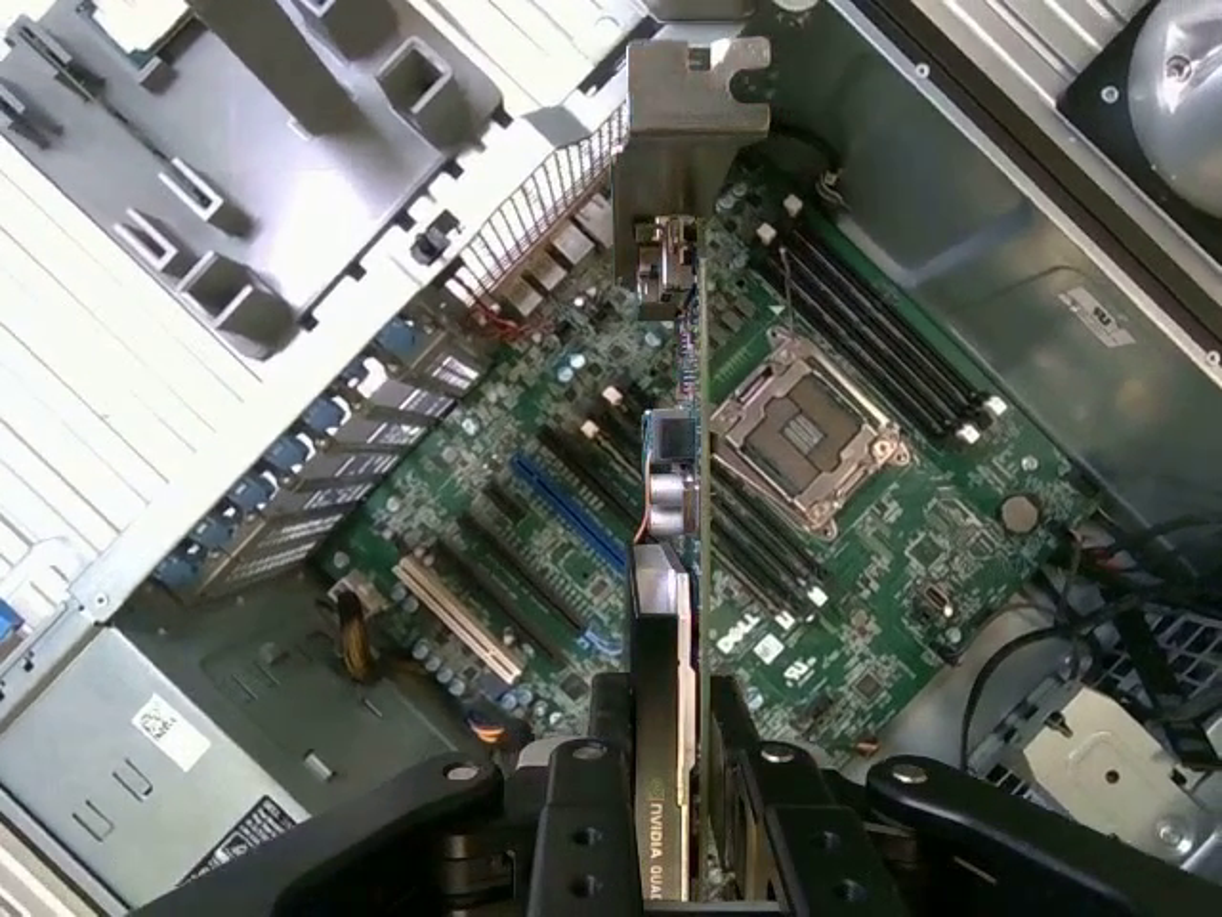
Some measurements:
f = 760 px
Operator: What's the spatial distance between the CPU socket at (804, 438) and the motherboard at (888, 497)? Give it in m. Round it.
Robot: 0.06 m or so.
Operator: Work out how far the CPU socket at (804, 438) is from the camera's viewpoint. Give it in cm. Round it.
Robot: Estimated at 40 cm.
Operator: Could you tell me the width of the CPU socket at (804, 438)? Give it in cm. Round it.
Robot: 8 cm
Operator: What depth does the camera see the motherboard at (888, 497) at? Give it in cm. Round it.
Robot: Somewhere near 40 cm.
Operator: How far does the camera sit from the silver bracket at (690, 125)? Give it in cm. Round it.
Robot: Around 13 cm.
